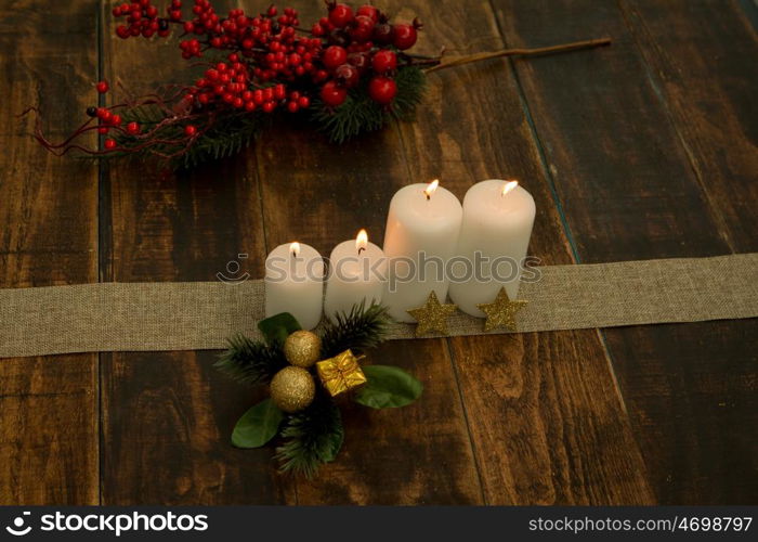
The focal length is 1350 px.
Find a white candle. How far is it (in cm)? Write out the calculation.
Location: (419, 246)
Endpoints: (404, 321), (433, 181)
Size in pixels = sqrt((433 - 404)**2 + (321 - 181)**2) = 143 px
True size ~ 11.4 cm
Depth = focal length * true size / size in pixels = 1350 * 11.4 / 143 = 107.6 cm
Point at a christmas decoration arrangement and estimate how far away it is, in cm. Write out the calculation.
Location: (312, 384)
Endpoints: (232, 434), (386, 334)
Size in pixels = sqrt((386 - 232)**2 + (434 - 334)**2) = 184 px
True size ~ 14.2 cm
Depth = focal length * true size / size in pixels = 1350 * 14.2 / 184 = 104.2 cm
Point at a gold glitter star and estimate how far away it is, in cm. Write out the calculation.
Location: (432, 315)
Endpoints: (416, 326), (451, 304)
Size in pixels = sqrt((451 - 416)**2 + (326 - 304)**2) = 41 px
True size ~ 3.4 cm
Depth = focal length * true size / size in pixels = 1350 * 3.4 / 41 = 112.0 cm
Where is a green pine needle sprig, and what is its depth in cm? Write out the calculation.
Location: (370, 110)
Endpoints: (322, 128), (425, 85)
Size in pixels = sqrt((425 - 322)**2 + (128 - 85)**2) = 112 px
True size ~ 10.4 cm
Depth = focal length * true size / size in pixels = 1350 * 10.4 / 112 = 125.4 cm
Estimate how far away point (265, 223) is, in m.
1.200
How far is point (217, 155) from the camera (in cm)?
121.6
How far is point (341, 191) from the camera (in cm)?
123.0
